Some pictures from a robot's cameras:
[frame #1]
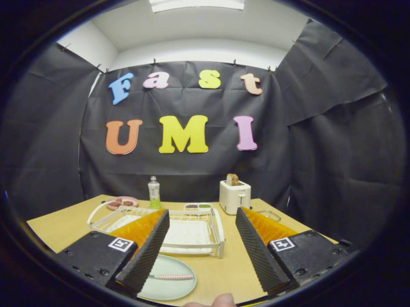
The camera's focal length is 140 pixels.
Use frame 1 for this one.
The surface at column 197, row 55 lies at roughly 98cm from the camera.
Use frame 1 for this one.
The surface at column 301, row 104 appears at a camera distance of 78cm.
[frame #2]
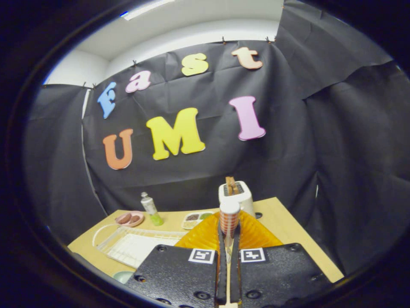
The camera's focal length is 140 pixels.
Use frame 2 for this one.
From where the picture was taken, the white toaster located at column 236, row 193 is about 50cm away.
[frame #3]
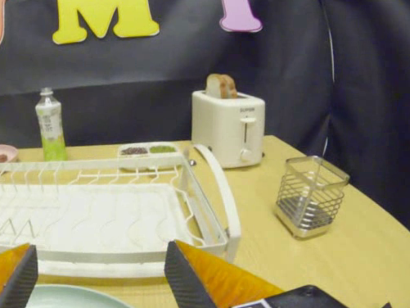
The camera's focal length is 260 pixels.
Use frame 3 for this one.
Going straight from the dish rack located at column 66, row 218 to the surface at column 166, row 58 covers 62cm.
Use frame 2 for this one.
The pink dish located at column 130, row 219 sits 65cm from the camera.
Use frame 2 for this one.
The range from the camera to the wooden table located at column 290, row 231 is 34cm.
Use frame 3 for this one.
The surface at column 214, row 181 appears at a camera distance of 55cm.
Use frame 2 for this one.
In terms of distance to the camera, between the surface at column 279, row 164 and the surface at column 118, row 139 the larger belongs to the surface at column 118, row 139.
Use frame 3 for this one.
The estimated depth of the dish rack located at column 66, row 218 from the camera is 35cm.
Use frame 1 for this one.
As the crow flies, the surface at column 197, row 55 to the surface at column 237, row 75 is 47cm.
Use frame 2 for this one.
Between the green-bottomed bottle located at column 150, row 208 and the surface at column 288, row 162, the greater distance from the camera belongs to the surface at column 288, row 162.
